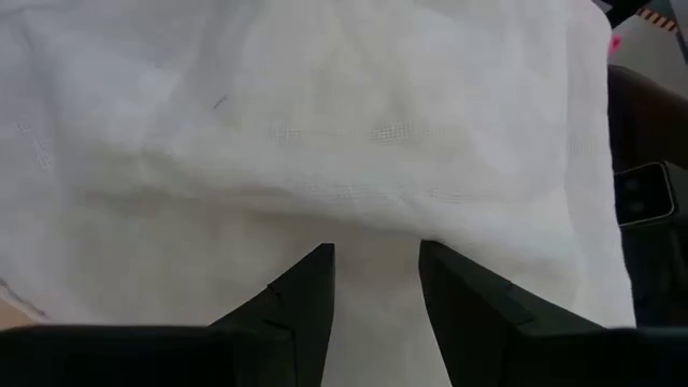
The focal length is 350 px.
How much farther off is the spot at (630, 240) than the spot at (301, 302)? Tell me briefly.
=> Approximately 19.1 cm.
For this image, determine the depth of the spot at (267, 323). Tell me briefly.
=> Roughly 5.7 cm from the viewpoint.
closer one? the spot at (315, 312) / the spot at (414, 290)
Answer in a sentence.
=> The spot at (315, 312) is the nearer one.
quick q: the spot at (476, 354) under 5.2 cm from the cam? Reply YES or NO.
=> NO
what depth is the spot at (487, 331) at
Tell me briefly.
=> 6.5 cm.
